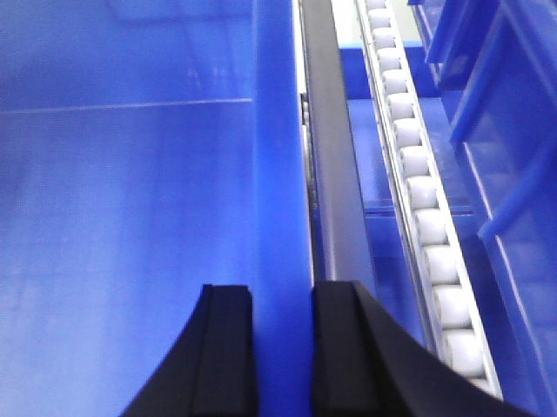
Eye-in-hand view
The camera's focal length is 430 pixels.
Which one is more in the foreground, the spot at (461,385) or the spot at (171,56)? The spot at (461,385)
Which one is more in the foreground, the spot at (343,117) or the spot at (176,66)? The spot at (176,66)
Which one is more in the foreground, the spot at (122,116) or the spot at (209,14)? The spot at (209,14)
